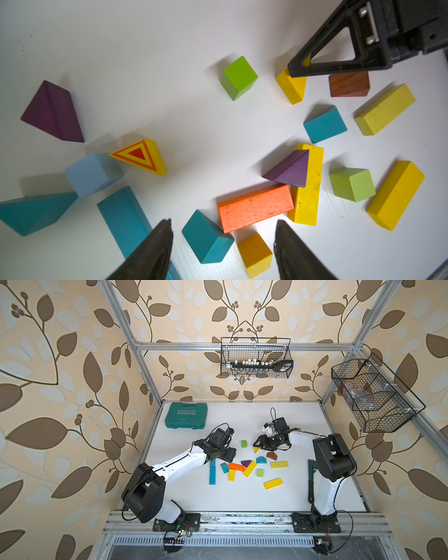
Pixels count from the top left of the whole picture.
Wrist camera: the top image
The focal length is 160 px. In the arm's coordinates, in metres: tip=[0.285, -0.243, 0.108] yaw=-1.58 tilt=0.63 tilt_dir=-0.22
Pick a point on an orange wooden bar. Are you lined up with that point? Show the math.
Orange wooden bar: at (255, 208)
Where the gripper would land if lowered straight down: (212, 196)
Offset right in the image ~ 0.049 m
Offset up in the image ~ -0.012 m
Image right, in the arm's axes = (cos(yaw), sin(yaw)) = (cos(-1.58), sin(-1.58)) = (-0.009, -1.000)
Image up, in the arm's axes = (-sin(yaw), cos(yaw)) = (1.000, -0.009)
Move = offset right * image right + offset up * image up = 0.049 * (-0.009, -1.000) + (-0.012) * (1.000, -0.009) = (-0.012, -0.049) m
Goal = tip + move = (0.285, -0.243) + (-0.012, -0.049) = (0.273, -0.292) m
Distance to move = sqrt((-0.012)**2 + (-0.049)**2) = 0.050 m
Lined up (within 0.02 m)? 0.050 >= 0.02, so no
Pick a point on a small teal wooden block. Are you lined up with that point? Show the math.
Small teal wooden block: at (206, 237)
Where the gripper would land if lowered straight down: (212, 196)
Offset right in the image ~ -0.008 m
Offset up in the image ~ -0.035 m
Image right, in the arm's axes = (cos(yaw), sin(yaw)) = (cos(-1.58), sin(-1.58)) = (-0.009, -1.000)
Image up, in the arm's axes = (-sin(yaw), cos(yaw)) = (1.000, -0.009)
Move = offset right * image right + offset up * image up = -0.008 * (-0.009, -1.000) + (-0.035) * (1.000, -0.009) = (-0.035, 0.008) m
Goal = tip + move = (0.285, -0.243) + (-0.035, 0.008) = (0.250, -0.235) m
Distance to move = sqrt((-0.035)**2 + 0.008**2) = 0.036 m
Lined up (within 0.02 m)? 0.036 >= 0.02, so no
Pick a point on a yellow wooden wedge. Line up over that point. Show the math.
Yellow wooden wedge: at (291, 89)
Where the gripper would land if lowered straight down: (212, 196)
Offset right in the image ~ 0.099 m
Offset up in the image ~ 0.125 m
Image right, in the arm's axes = (cos(yaw), sin(yaw)) = (cos(-1.58), sin(-1.58)) = (-0.009, -1.000)
Image up, in the arm's axes = (-sin(yaw), cos(yaw)) = (1.000, -0.009)
Move = offset right * image right + offset up * image up = 0.099 * (-0.009, -1.000) + 0.125 * (1.000, -0.009) = (0.124, -0.100) m
Goal = tip + move = (0.285, -0.243) + (0.124, -0.100) = (0.409, -0.343) m
Distance to move = sqrt(0.124**2 + (-0.100)**2) = 0.159 m
Lined up before the move (within 0.02 m)? 0.159 >= 0.02, so no
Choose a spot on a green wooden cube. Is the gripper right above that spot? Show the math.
Green wooden cube: at (238, 77)
Where the gripper would land if lowered straight down: (212, 196)
Offset right in the image ~ 0.026 m
Offset up in the image ~ 0.126 m
Image right, in the arm's axes = (cos(yaw), sin(yaw)) = (cos(-1.58), sin(-1.58)) = (-0.009, -1.000)
Image up, in the arm's axes = (-sin(yaw), cos(yaw)) = (1.000, -0.009)
Move = offset right * image right + offset up * image up = 0.026 * (-0.009, -1.000) + 0.126 * (1.000, -0.009) = (0.126, -0.027) m
Goal = tip + move = (0.285, -0.243) + (0.126, -0.027) = (0.411, -0.270) m
Distance to move = sqrt(0.126**2 + (-0.027)**2) = 0.129 m
Lined up (within 0.02 m)? 0.129 >= 0.02, so no
